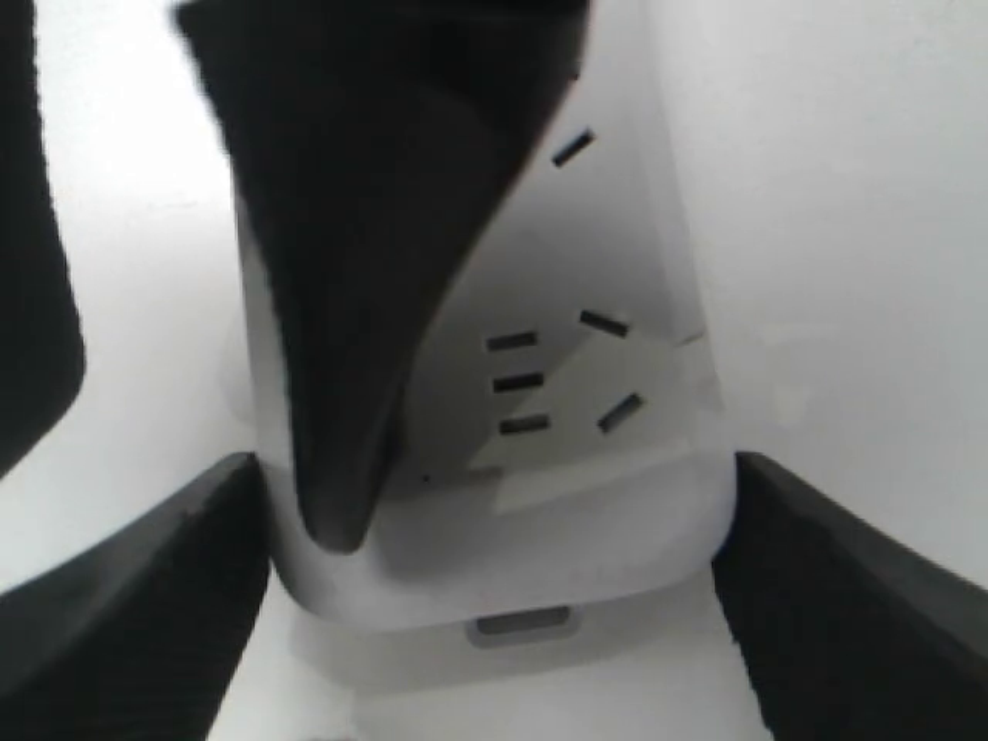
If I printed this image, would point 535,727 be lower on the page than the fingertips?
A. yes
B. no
A.

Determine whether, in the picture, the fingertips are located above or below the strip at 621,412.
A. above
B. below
B.

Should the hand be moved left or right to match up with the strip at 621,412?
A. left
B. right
B.

